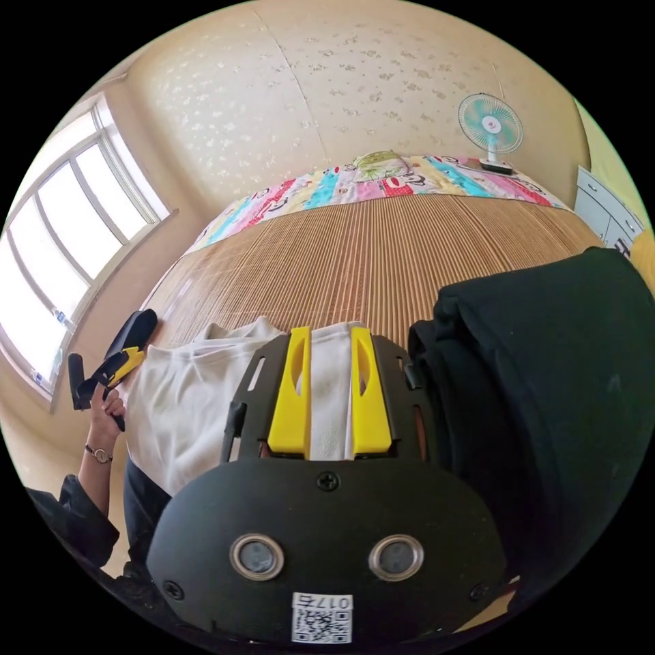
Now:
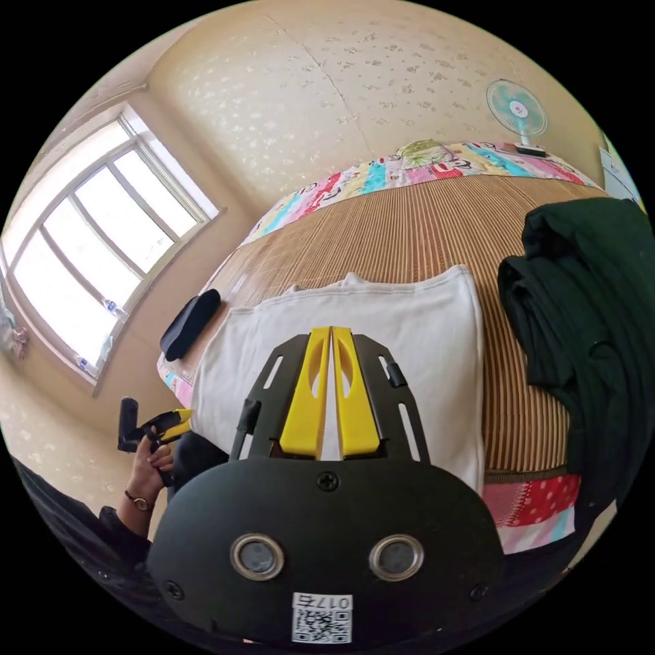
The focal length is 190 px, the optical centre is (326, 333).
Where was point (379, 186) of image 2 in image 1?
[324, 201]
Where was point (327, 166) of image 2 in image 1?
[282, 171]
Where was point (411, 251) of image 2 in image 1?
[330, 289]
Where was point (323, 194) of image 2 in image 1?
[270, 204]
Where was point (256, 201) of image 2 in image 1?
[208, 203]
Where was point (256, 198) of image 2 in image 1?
[209, 200]
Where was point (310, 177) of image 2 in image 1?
[262, 182]
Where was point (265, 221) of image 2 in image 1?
[212, 227]
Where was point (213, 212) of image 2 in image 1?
[164, 213]
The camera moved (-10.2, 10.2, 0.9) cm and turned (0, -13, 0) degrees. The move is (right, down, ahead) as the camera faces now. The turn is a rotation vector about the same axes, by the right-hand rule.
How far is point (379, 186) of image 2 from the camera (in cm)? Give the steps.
In image 1: (324, 201)
Lens distortion: too large to triangulate
Depth by eye ≈ 82.7 cm
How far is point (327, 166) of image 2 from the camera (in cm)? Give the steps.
In image 1: (282, 171)
Lens distortion: too large to triangulate
Depth by eye ≈ 140.8 cm
